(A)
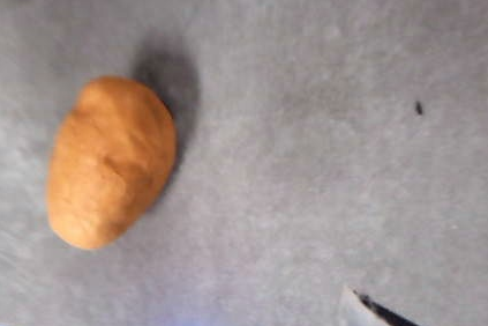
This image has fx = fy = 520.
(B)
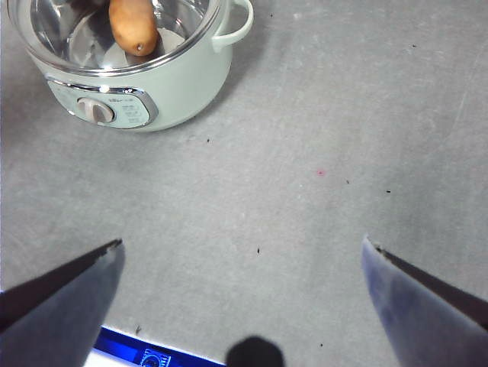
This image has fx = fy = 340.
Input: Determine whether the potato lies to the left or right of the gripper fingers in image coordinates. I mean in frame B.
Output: left
